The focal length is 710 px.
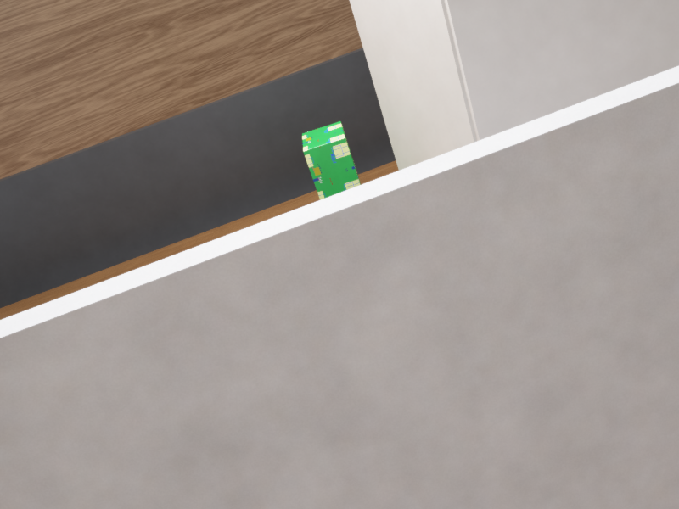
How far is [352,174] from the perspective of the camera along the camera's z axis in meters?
1.044

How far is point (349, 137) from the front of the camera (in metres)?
1.379

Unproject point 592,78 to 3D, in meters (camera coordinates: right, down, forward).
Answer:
(0.277, -0.192, 0.775)

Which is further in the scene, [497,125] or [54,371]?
[497,125]

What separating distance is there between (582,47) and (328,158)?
0.396 metres

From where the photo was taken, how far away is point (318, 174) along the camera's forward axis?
104.0 cm

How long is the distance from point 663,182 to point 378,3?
580mm

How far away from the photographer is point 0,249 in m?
1.328

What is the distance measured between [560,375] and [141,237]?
1.124 m

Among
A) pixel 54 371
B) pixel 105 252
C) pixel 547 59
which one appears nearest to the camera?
pixel 54 371

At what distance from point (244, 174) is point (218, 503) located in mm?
1052

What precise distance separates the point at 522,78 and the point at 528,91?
0.016 m

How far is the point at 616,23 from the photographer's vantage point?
0.762 meters

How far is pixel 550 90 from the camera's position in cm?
76.2

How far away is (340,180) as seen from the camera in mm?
1046

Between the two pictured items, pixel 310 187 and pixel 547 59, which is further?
pixel 310 187

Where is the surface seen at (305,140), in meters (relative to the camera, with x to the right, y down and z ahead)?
(-0.052, -0.172, 1.068)

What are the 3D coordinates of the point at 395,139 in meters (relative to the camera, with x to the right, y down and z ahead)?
(0.078, -0.161, 0.994)

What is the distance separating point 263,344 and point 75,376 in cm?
8.4

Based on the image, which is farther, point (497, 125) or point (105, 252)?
point (105, 252)

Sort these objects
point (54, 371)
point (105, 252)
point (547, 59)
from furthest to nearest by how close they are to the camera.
point (105, 252), point (547, 59), point (54, 371)

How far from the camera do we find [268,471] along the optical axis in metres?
0.357

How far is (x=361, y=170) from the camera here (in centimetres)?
141.1
